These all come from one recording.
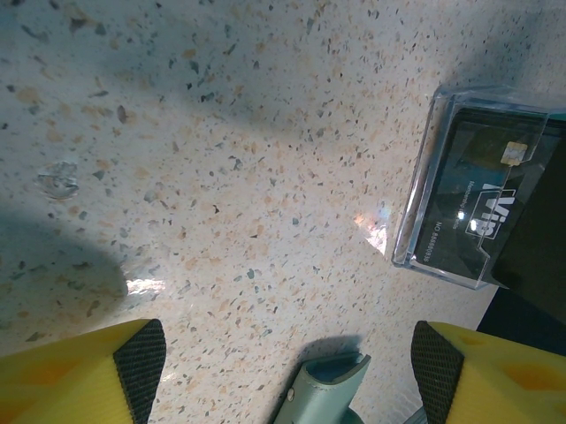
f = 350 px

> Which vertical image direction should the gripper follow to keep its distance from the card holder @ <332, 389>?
up
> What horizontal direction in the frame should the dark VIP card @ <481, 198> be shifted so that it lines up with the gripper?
left
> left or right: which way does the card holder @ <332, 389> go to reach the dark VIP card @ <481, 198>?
right
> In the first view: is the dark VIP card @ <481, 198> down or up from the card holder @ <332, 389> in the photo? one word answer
up
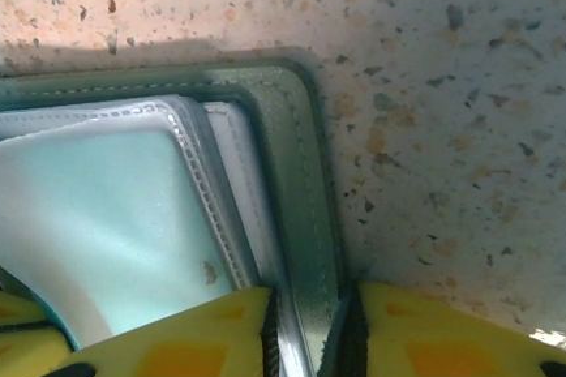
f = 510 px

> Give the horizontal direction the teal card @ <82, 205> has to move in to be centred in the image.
right
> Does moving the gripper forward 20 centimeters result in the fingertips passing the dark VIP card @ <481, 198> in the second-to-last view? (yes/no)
yes
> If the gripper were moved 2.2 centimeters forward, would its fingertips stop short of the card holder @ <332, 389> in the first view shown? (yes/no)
yes
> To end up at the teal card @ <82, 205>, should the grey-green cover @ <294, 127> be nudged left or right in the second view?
left
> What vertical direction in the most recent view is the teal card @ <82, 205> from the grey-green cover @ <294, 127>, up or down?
down
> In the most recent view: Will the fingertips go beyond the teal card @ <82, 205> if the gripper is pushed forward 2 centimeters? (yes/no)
yes
